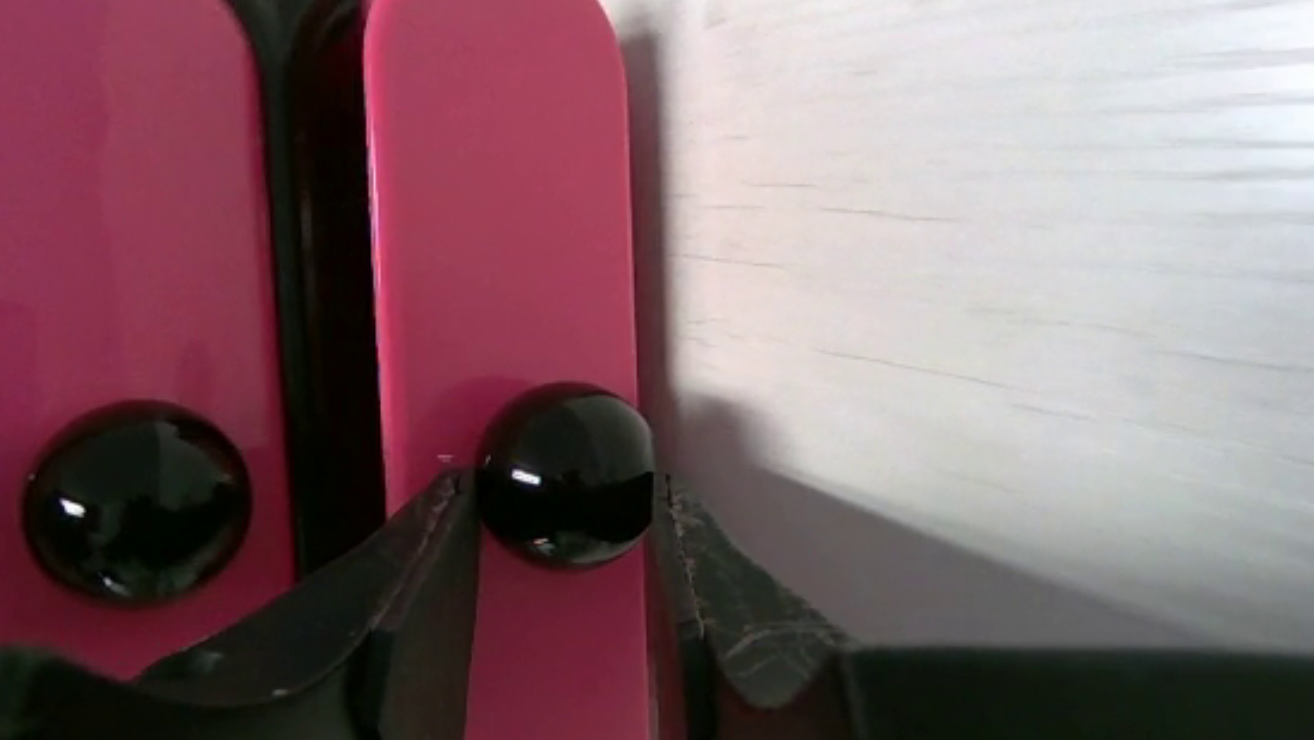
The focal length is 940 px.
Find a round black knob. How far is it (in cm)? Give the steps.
Pixel: (137, 499)
Endpoints: (137, 405), (137, 602)
Apparent span = 602 - 405 = 197 px
Physical span ≈ 2.8 cm
Distance from the camera = focal length * physical span / apparent span = 940 * 2.8 / 197 = 13.4 cm
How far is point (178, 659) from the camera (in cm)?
7.4
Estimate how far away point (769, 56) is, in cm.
15.4
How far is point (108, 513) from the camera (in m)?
0.13
